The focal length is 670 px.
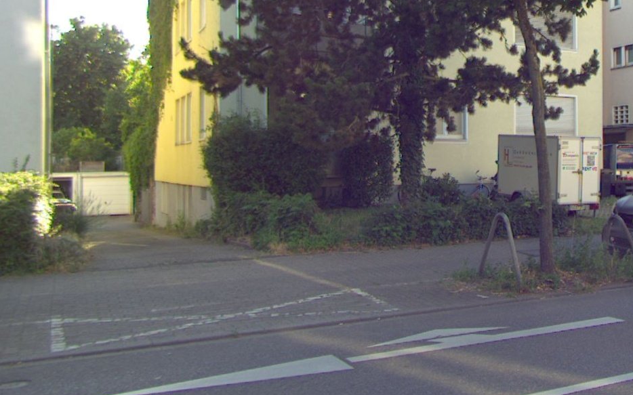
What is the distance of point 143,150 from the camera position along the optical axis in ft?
103

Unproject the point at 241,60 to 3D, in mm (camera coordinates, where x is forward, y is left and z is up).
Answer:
(14274, 1507, 2739)

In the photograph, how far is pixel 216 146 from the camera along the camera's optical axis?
15.9m

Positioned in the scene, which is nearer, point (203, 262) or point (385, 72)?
point (203, 262)

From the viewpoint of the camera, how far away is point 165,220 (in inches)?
952

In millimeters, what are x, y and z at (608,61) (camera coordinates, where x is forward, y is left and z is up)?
(28873, -13487, 6009)

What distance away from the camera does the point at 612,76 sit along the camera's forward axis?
1129 inches

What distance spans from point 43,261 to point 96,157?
32.0 metres

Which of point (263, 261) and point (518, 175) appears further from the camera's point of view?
point (518, 175)

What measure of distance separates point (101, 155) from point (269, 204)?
35579mm

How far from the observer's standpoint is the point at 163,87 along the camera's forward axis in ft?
88.8

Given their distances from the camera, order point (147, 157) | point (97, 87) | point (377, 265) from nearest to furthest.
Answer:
point (377, 265), point (147, 157), point (97, 87)

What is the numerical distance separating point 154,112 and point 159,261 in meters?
20.2

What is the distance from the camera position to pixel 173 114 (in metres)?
25.4

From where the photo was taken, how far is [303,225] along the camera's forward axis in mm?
11892

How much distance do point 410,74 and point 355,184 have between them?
417cm

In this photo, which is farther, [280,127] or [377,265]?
[280,127]

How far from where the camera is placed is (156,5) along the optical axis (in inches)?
1054

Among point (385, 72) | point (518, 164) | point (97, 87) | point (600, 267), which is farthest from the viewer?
point (97, 87)

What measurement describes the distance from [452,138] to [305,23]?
8128mm

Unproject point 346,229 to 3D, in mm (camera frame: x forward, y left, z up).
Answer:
(12275, -573, -556)

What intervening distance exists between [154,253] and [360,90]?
4024 millimetres

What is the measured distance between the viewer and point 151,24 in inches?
1117
